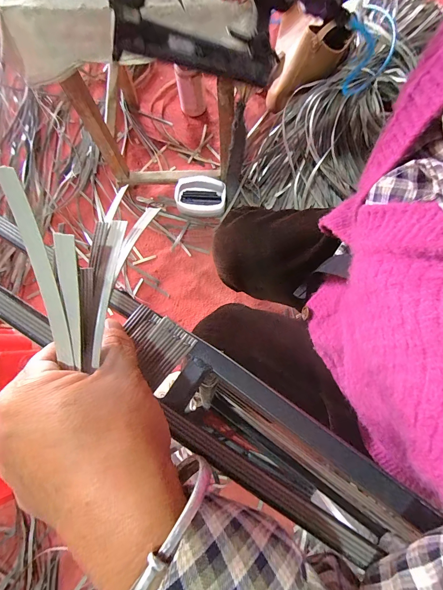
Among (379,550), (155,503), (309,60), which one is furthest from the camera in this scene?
(309,60)

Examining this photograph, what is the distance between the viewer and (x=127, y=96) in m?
0.930

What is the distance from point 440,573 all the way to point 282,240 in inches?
14.39

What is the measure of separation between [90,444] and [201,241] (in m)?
0.783

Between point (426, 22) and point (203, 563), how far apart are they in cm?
137.2

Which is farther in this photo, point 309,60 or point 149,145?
point 149,145

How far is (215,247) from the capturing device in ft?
1.565

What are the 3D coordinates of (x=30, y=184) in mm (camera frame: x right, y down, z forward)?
(-594, -344, 913)

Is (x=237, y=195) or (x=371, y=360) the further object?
(x=237, y=195)

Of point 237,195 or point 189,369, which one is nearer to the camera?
point 189,369

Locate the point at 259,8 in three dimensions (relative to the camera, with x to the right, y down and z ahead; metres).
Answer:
(0.038, -0.289, 0.295)

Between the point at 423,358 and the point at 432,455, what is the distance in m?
0.041

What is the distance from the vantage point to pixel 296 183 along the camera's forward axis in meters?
0.824

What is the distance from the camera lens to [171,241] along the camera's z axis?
85.5 centimetres

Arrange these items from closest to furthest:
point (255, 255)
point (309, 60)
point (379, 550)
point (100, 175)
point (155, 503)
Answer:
point (155, 503) → point (379, 550) → point (255, 255) → point (309, 60) → point (100, 175)

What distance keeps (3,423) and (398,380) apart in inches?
6.99

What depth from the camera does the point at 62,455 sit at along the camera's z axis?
0.109 m

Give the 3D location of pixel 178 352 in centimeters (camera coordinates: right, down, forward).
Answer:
(-2.8, 3.6, 18.7)

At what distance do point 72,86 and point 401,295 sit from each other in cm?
71.6

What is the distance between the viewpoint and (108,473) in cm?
10.7

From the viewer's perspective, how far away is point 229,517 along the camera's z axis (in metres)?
0.119

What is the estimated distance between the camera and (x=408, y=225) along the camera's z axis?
169 millimetres

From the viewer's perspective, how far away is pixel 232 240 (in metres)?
0.455
